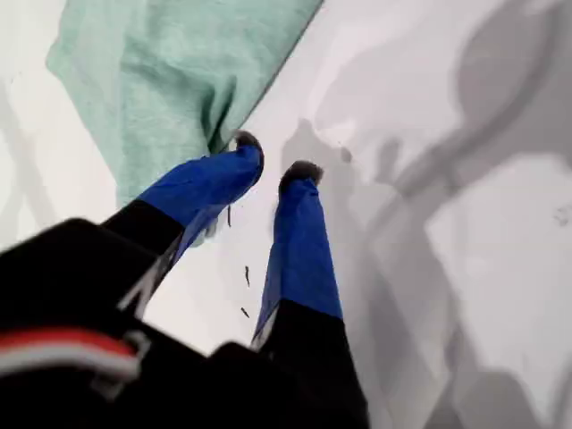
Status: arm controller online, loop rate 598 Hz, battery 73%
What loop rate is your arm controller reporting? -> The arm controller is reporting a loop rate of 598 Hz.
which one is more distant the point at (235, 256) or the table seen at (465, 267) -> point at (235, 256)
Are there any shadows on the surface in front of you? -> Yes, soft grey shadows fall across the white surface, mostly on the right side.
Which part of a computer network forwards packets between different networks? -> A router
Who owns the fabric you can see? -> Can't tell from the photo.
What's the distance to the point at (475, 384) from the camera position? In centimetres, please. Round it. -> 17
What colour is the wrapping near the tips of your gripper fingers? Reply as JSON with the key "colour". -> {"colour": "blue"}
